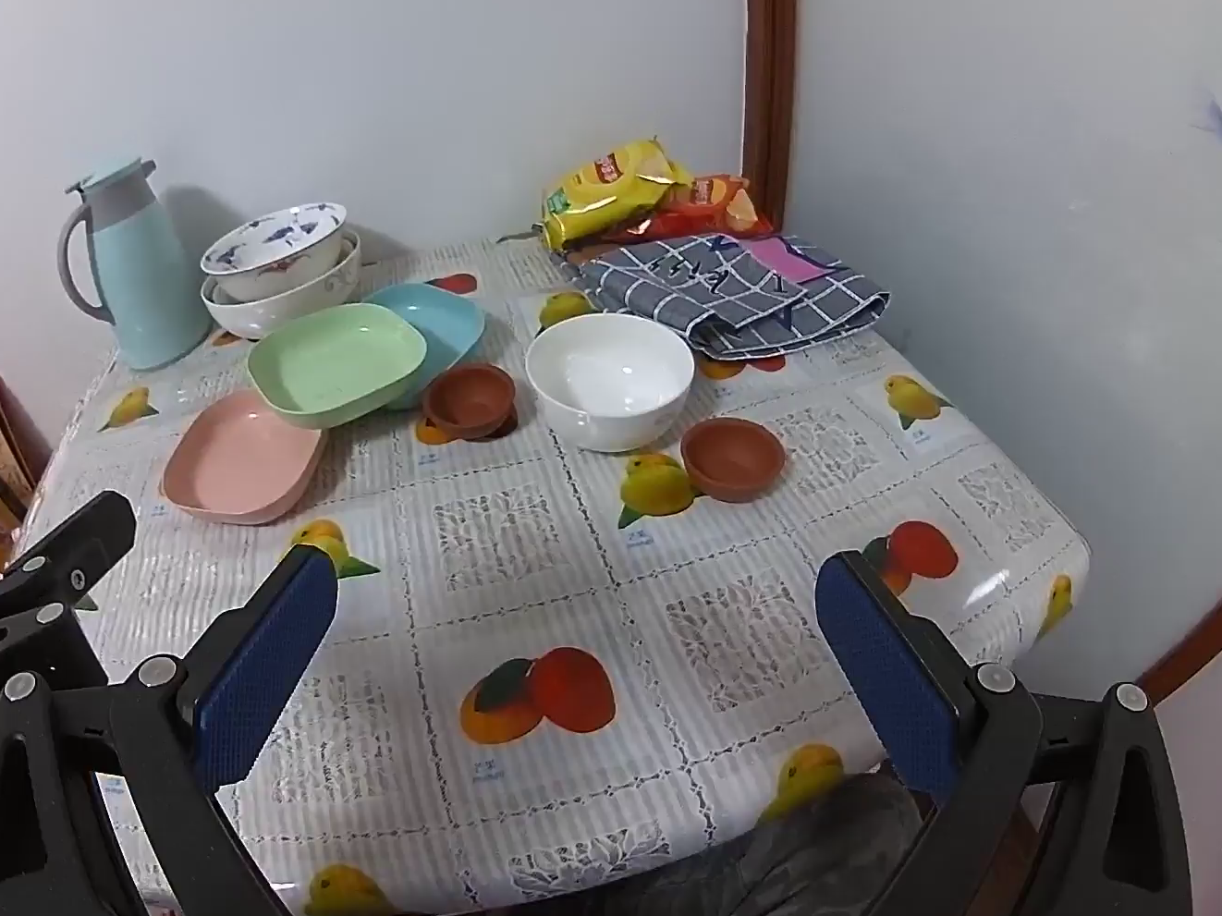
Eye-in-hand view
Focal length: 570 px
Q: Where would you grab the jug, its left or right side, to pull it out toward the nearest side edge of the image?
A: left
Q: Which direction, left or right, would you tug the jug to get it farther from the middle of the image?
A: left
